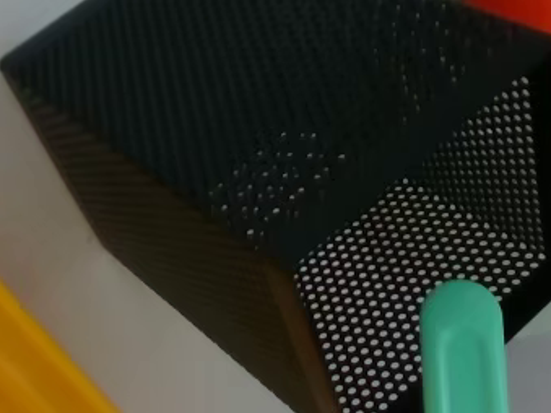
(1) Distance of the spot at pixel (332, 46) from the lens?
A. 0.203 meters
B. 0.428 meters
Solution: A
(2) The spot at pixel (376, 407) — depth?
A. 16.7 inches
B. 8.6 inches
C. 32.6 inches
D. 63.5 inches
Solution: B
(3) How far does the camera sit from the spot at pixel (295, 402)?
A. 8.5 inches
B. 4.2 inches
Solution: A
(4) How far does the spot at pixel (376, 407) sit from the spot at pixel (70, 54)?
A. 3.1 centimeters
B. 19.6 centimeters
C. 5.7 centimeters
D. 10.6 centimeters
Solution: D
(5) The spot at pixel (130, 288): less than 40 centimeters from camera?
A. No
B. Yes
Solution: B
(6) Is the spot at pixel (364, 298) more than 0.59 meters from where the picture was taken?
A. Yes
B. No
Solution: B
